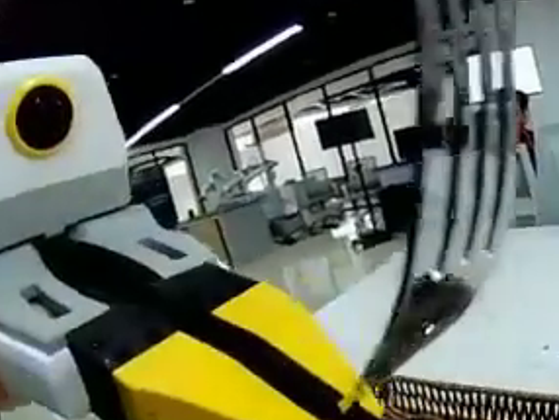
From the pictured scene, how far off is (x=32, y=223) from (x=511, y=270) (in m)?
0.800

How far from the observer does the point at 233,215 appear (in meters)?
5.356

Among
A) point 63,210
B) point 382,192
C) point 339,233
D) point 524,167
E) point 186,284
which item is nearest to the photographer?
point 186,284

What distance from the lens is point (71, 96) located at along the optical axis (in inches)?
5.11

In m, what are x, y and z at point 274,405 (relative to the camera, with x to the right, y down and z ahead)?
(-0.001, 0.037, 0.072)

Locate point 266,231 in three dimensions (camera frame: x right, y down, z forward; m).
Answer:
(-0.173, 0.292, 5.679)

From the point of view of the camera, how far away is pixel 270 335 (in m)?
0.090

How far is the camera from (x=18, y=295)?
101 millimetres

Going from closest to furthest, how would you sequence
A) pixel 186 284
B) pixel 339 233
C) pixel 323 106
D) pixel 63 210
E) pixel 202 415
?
pixel 202 415 → pixel 186 284 → pixel 63 210 → pixel 339 233 → pixel 323 106

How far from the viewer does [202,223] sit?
5.469 metres

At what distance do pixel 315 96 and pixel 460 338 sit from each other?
241.53 inches

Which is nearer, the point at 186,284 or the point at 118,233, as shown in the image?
the point at 186,284

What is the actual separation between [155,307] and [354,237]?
519.8cm

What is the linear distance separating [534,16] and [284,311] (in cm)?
585.0

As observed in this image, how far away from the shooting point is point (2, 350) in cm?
8.8

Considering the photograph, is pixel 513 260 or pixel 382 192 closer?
pixel 513 260

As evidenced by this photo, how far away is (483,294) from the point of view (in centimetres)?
64.5

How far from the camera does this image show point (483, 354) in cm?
46.8

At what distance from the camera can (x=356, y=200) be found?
548.6cm

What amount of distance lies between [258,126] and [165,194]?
6.225ft

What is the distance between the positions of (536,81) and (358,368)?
283.1 cm

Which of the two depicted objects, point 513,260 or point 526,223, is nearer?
point 513,260

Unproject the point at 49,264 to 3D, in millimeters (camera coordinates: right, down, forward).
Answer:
(-78, 16, 124)
